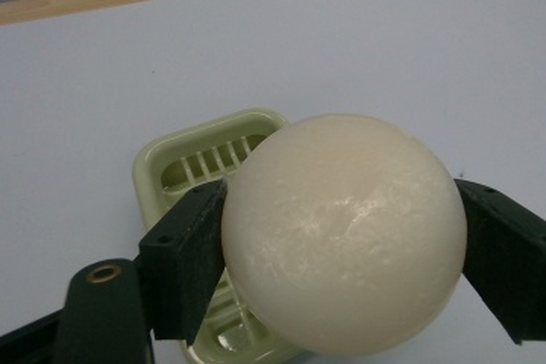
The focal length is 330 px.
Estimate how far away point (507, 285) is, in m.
0.075
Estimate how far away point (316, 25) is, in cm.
27.6
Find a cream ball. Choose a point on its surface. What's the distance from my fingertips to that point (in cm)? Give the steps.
Where the fingertips would meet: pixel (331, 204), depth ≈ 11.4 cm
Cream ball: pixel (345, 219), depth ≈ 7.3 cm
Ahead = object depth − fingertip depth = 7.3 − 11.4 = -4.1 cm
Right of the fingertips ≈ 0.0 cm
Down from the fingertips ≈ 0.1 cm
Distance = √(ahead² + right² + down²) = √((-4.1)² + 0.0² + 0.1²) = 4.1 cm
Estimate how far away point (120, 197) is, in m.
0.189
